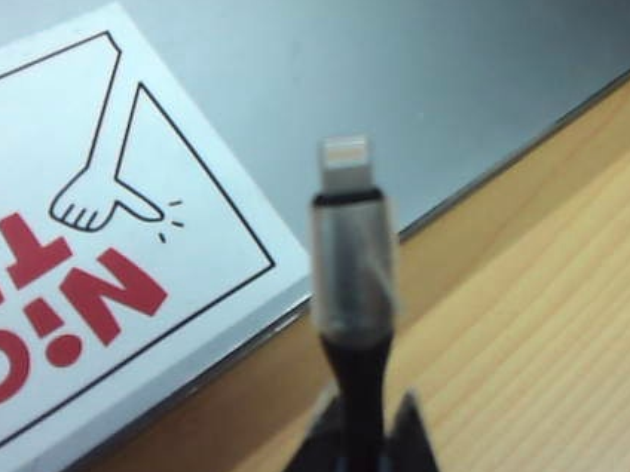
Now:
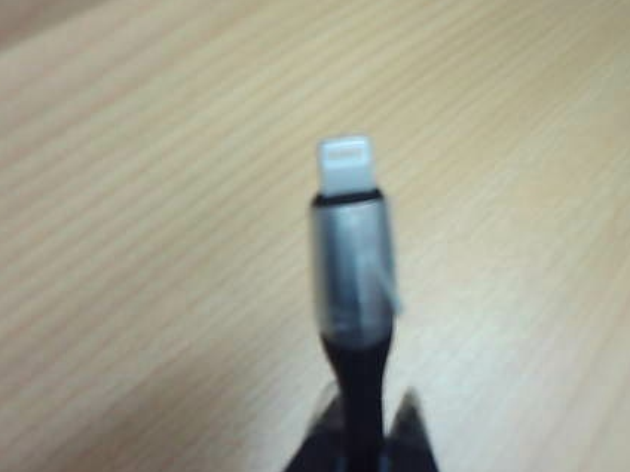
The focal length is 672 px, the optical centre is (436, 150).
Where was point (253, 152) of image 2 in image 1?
out of view
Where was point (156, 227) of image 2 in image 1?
[608, 417]
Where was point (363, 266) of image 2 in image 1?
moved
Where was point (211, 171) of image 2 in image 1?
out of view
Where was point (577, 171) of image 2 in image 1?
out of view
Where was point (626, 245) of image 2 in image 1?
out of view
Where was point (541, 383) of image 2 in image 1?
out of view
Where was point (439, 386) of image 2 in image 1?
out of view
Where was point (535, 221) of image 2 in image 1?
out of view
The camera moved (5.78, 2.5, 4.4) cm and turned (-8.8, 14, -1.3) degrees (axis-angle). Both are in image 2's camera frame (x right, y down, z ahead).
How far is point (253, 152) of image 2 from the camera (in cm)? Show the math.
Same point in image 1: out of view, so can't triangulate
Depth by eye ≈ 15.9 cm
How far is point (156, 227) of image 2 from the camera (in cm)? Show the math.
Same point in image 1: (608, 417)
Lens distortion: small
With the camera's turn undone = (608, 417) rotated by (8.8, -14, 1.3) degrees = (432, 299)
Parallax in x = 432 - 156 = 276 px
Pixels from centre = 432 - 436 = -4 px
Depth = (focal length · move right - pixels from centre · move ahead) / parallax = (672 · 5.78 - (-4) · 4.4) / 276 = (3884.16 - (-17.6)) / 276 = 3901.76 / 276 = 14.1 cm
